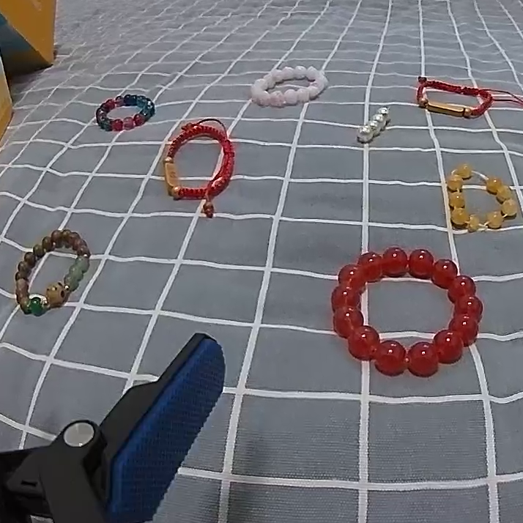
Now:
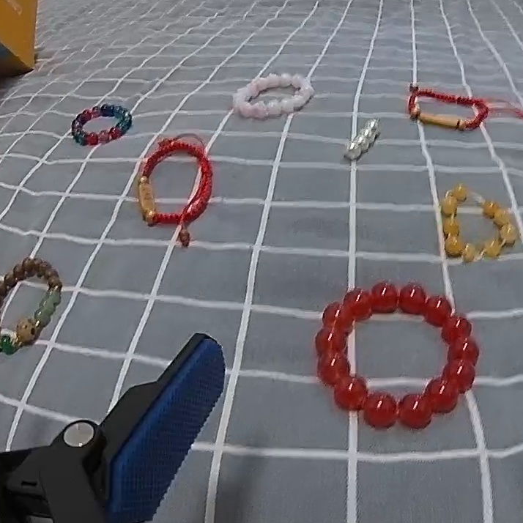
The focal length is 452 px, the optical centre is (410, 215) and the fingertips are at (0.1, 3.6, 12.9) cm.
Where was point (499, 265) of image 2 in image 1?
[501, 235]
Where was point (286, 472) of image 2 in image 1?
[302, 412]
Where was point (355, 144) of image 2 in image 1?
[367, 128]
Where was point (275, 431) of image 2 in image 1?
[293, 376]
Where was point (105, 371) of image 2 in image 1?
[132, 327]
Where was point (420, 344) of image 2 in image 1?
[427, 301]
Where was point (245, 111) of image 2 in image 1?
[263, 100]
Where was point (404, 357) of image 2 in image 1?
[413, 313]
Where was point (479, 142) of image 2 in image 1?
[483, 127]
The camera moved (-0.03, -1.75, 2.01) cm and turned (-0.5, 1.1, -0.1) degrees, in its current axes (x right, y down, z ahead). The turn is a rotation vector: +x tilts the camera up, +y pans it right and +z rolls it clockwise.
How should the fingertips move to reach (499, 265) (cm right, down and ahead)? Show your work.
In image 1: (501, 235)
Lens distortion: small
With the camera's turn undone = (501, 235) rotated by (0.5, -1.1, 0.1) degrees = (492, 231)
Parallax in y = 231 - 265 = -34 px
Pixels from centre = 231 - 215 = 16 px
Depth = (focal length × move down - pixels from centre × move ahead) / parallax = (452 × (-1.75) - 16 × 2.01) / (-34) = (-791 - 32.16) / (-34) = -823.16 / (-34) = 24.2 cm
Right of the camera = (x - centre x) × depth / focal length = (499 - 410) × 24.2 / 452 = 4.8 cm
Down from the camera = (y - centre y) × depth / focal length = (265 - 215) × 24.2 / 452 = 2.7 cm
Offset = (right, down, depth) - fingertips = (4.8, 2.7, 24.2) - (0.1, 3.6, 12.9) = (4.7, -0.9, 11.3) cm
Between the fingers? no
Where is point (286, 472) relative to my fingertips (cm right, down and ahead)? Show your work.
In image 1: (302, 412)
Lens distortion: too large to triangulate
Estimated depth ≈ 13.9 cm
Right of the camera ≈ -4.5 cm
Down from the camera ≈ 9.2 cm
Offset = (right, down, depth) - fingertips = (-4.5, 9.2, 13.9) - (0.1, 3.6, 12.9) = (-4.6, 5.6, 1.0) cm
Between the fingers? no
